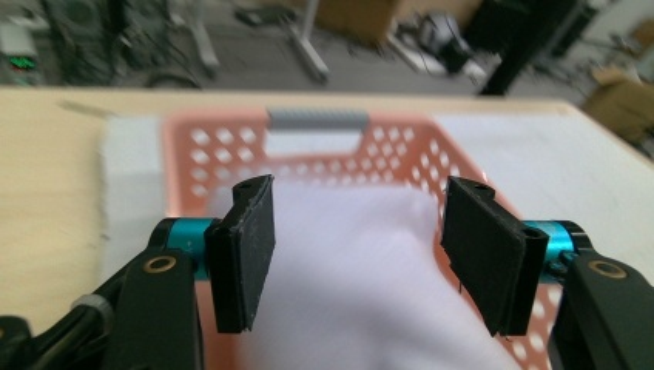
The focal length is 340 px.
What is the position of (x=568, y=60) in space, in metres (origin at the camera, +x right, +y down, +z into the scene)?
(2.521, -1.299, 3.471)

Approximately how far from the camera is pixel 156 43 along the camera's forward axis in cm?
140.2

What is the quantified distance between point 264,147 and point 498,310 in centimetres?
18.9

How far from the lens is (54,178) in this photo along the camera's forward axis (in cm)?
26.6

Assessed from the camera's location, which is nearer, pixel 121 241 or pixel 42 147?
pixel 121 241

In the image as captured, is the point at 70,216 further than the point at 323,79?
No

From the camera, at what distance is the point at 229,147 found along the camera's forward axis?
22.5cm

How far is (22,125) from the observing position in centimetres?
29.2

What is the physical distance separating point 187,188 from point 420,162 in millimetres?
188

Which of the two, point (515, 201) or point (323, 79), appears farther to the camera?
point (323, 79)

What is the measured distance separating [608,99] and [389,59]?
1.592m

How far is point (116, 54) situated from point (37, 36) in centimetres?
23.1

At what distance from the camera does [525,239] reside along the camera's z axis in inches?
2.66

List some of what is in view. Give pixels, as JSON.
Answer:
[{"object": "cloth", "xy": [355, 278]}]

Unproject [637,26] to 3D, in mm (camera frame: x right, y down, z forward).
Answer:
(3164, -1611, 3401)

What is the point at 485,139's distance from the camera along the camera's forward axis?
0.471 m

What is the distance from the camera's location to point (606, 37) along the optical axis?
3534 millimetres

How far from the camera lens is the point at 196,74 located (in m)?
1.519
